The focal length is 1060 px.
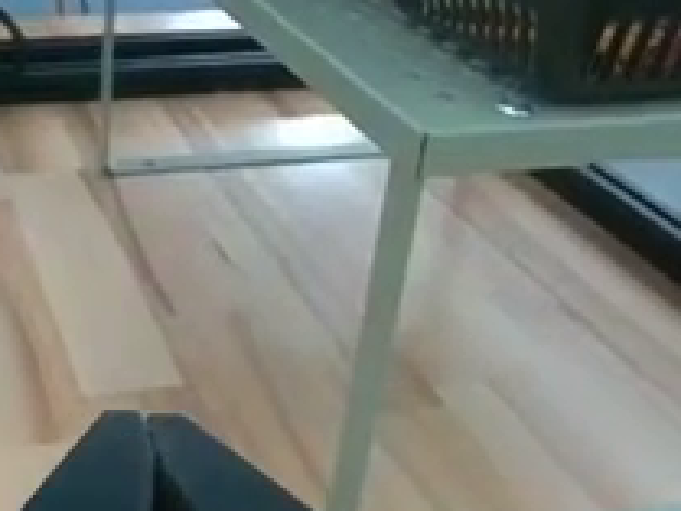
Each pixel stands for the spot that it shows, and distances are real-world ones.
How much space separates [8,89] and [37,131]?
1.95 inches

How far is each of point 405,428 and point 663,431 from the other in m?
0.098

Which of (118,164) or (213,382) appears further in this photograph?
(118,164)

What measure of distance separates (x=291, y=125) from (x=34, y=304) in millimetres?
265

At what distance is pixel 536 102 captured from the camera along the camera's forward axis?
0.291 m

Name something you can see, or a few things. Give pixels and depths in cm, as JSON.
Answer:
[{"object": "pale-green shelf", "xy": [428, 92], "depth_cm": 29.0}]

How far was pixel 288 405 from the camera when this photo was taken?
41.6 centimetres

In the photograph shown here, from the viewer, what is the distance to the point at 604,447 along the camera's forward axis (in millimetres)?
425

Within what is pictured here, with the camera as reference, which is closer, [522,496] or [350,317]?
[522,496]

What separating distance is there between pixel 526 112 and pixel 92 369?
0.693 ft

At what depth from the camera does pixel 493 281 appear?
52.8 centimetres

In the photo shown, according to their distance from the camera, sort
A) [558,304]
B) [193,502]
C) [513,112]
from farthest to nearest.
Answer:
[558,304], [513,112], [193,502]

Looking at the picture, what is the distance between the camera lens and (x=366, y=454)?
312 mm

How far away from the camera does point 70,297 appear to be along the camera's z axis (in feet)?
1.507

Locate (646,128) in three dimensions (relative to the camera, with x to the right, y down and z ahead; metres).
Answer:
(0.073, -0.031, 0.291)

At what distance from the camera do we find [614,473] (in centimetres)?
41.2

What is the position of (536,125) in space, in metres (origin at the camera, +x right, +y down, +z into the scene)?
(0.045, -0.032, 0.279)

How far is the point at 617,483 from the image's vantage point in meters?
0.408
